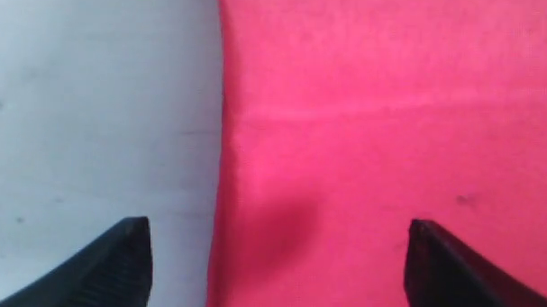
What advance is still needed to bring the fingertips level with the cloth located at (397, 116)? The axial distance from the jaws to the cloth located at (397, 116) is 3.0 cm.
Vertical offset of the cloth located at (397, 116) w.r.t. gripper axis, end-effector frame. Seen from the wrist camera, the cloth located at (397, 116) sits off the gripper axis vertically, at 2.8 cm up.
lateral delta fingertips to the cloth located at (397, 116) The left/right gap between the gripper fingers and the cloth located at (397, 116) measures 3.5 cm right.
